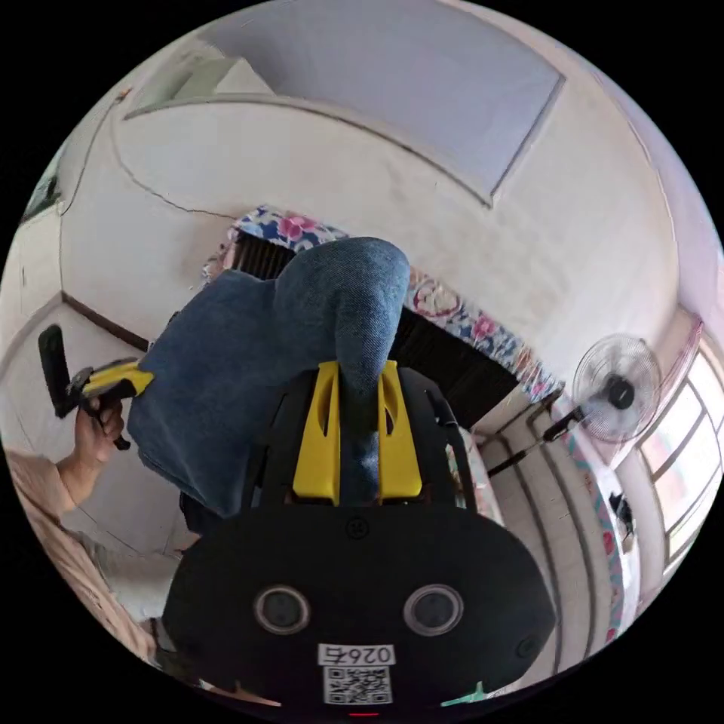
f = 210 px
What's the distance to point (312, 203) from the camera position? Reply in plain English. Answer: Point (312, 203) sits about 23.7 inches away.
Next, the distance between point (514, 491) and point (312, 203). Reply in plain English. Answer: Around 83.8 inches, point to point.
What's the length of the vector from point (483, 388) to point (532, 306)? Reply in plain English. Answer: 21.5 inches or so.
Going by depth from the camera, is point (345, 204) the nearer one relative to point (483, 388)? Answer: Yep.
Please tell me the depth of point (514, 491) as seen from the camera. Reply in plain English. Answer: Its depth is about 47.4 inches.
